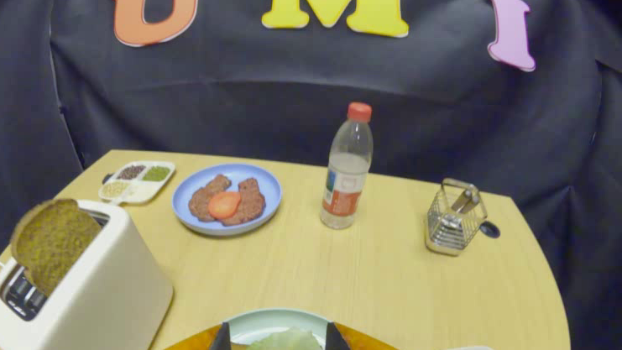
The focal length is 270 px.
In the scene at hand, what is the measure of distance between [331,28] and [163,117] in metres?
0.55

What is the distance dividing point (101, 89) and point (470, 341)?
112.3 cm

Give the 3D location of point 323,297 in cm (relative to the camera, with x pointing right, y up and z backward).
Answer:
(2.1, -18.8, -33.1)

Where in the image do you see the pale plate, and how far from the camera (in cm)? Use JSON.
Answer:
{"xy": [274, 321], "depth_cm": 27.5}

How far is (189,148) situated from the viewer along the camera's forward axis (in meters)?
0.76

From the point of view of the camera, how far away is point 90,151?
72.9 centimetres

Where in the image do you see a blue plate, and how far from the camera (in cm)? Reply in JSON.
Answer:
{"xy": [266, 188], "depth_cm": 53.3}

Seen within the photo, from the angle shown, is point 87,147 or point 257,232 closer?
point 257,232

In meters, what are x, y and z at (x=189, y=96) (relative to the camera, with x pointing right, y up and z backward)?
(-0.329, 0.266, -0.675)

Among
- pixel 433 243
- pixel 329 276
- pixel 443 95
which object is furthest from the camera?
pixel 443 95

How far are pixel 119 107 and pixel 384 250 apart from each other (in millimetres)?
852

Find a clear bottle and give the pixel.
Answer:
[346,169]

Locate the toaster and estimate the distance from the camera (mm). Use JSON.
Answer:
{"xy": [89, 305], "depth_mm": 142}

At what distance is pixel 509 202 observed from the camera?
58.4 centimetres

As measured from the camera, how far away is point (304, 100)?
684mm

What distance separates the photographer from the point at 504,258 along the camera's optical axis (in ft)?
1.36

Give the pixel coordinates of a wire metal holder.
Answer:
[452,217]

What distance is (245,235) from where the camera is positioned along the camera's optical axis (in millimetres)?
433

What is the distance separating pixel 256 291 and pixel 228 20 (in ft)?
2.33

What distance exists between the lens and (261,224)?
46.1 cm

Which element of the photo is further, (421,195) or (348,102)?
(348,102)

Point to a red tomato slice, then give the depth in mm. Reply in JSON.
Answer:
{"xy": [223, 204], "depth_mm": 460}

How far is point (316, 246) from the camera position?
42.5 centimetres
